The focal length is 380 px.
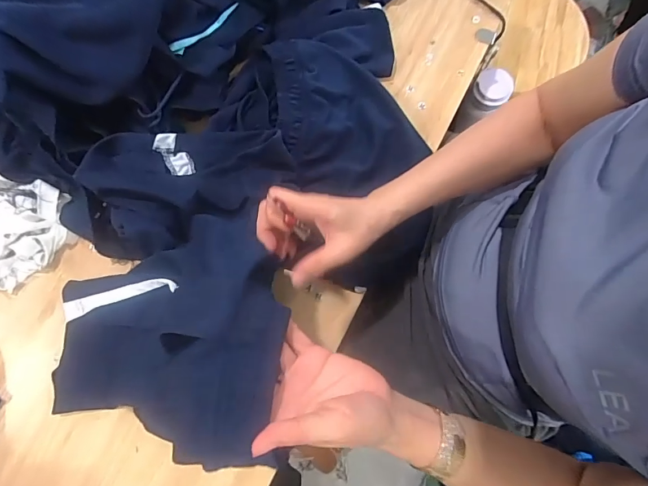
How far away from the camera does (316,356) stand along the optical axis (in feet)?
1.033

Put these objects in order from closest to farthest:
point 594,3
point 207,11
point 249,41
point 207,11
point 249,41
point 594,3

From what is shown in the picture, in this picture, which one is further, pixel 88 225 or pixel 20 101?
pixel 88 225

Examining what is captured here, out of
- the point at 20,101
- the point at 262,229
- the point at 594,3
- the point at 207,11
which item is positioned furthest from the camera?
the point at 594,3

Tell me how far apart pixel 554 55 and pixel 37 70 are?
0.878 metres

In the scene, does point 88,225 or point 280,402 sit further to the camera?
point 88,225

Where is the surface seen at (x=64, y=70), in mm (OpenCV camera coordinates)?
(-285, -190, 416)

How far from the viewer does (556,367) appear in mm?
243

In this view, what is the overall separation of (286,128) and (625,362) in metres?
0.400

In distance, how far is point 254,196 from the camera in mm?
481

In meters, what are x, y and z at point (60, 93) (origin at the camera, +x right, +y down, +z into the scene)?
(-0.294, -0.167, 0.421)

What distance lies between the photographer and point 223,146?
48.8 centimetres

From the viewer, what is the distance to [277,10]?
0.524 meters

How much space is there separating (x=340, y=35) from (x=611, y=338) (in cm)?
48.4

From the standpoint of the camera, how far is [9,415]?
1.514 feet

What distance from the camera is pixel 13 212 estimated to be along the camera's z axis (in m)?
0.472

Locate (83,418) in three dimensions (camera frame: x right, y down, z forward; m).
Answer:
(-0.296, 0.216, 0.465)

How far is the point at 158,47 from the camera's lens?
1.444 feet

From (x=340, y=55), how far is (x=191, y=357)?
0.431 meters

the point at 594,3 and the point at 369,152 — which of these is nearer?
the point at 369,152

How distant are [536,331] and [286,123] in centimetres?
36.0

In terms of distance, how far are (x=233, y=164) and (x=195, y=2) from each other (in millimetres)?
197

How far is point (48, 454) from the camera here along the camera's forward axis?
45.5 centimetres
